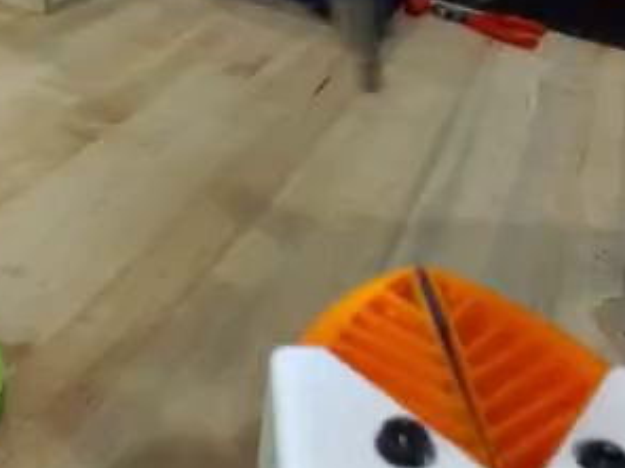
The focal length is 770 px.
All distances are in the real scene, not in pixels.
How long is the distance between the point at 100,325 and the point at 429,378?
0.963 ft

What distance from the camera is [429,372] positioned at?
0.458 feet

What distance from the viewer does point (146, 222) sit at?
0.48m

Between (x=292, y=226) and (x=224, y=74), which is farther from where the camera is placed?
(x=224, y=74)

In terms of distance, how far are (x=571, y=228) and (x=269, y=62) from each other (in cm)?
31.3

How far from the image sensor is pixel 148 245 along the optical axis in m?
0.46

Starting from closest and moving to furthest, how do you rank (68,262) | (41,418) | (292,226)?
(41,418) → (68,262) → (292,226)

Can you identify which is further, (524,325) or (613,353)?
(613,353)

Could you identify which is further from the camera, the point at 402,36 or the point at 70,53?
the point at 402,36

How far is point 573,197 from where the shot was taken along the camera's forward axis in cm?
61.8

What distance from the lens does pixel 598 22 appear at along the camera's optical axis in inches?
41.27

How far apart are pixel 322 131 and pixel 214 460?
34.6 centimetres

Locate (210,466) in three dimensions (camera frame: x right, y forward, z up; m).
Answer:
(-0.046, 0.340, -0.105)

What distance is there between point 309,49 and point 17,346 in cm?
48.2

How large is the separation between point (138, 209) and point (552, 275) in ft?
0.90

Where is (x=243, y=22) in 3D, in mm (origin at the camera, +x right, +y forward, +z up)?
(-72, 800, 219)

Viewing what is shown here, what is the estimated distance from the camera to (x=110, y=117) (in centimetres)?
58.5

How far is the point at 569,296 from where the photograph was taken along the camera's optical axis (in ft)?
1.66

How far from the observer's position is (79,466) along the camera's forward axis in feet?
1.07

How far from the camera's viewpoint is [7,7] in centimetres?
72.3

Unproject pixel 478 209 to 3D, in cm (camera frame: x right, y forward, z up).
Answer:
(11.8, 57.2, 1.7)

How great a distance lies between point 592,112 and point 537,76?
0.08 m

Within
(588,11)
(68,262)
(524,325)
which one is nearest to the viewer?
(524,325)
